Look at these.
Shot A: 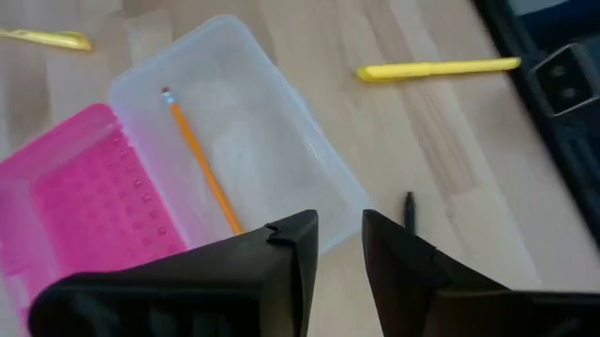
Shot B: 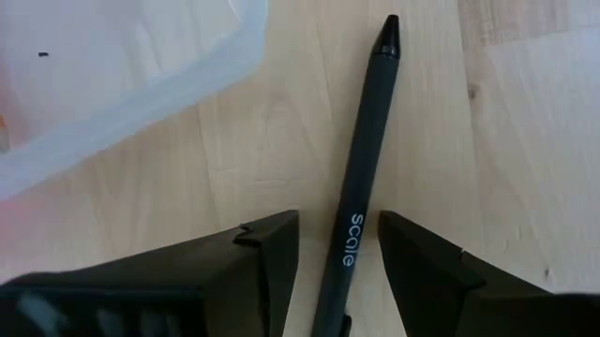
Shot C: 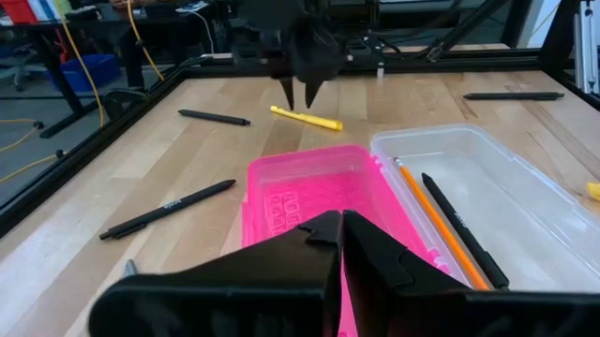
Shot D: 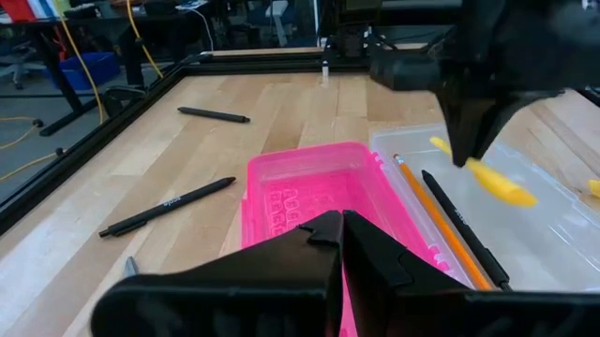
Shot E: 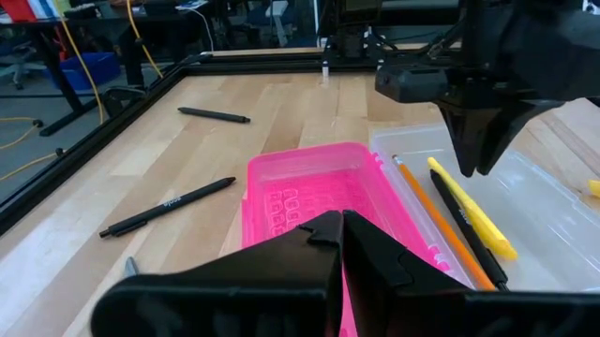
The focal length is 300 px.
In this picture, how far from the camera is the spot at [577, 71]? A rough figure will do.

Along the camera's viewing axis, the spot at [577, 71] is 18 cm out.

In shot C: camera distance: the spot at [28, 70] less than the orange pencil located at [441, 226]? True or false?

False.

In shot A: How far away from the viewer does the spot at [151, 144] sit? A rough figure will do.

The distance from the camera to the spot at [151, 144] is 27 cm.

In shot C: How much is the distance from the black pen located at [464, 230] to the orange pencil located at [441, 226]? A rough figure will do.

The real-world distance between the black pen located at [464, 230] and the orange pencil located at [441, 226] is approximately 2 cm.

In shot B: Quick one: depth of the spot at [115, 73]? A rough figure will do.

Along the camera's viewing axis, the spot at [115, 73] is 10 cm out.

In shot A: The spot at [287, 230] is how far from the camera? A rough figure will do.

The camera's distance to the spot at [287, 230] comes out to 8 cm.

